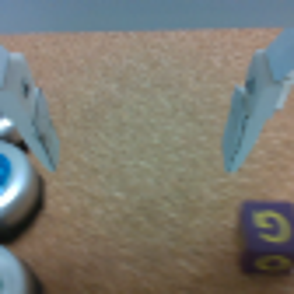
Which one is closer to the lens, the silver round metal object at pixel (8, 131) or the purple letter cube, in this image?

The purple letter cube.

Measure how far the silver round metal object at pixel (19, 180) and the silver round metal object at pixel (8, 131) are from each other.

Somewhere around 0.058 meters.

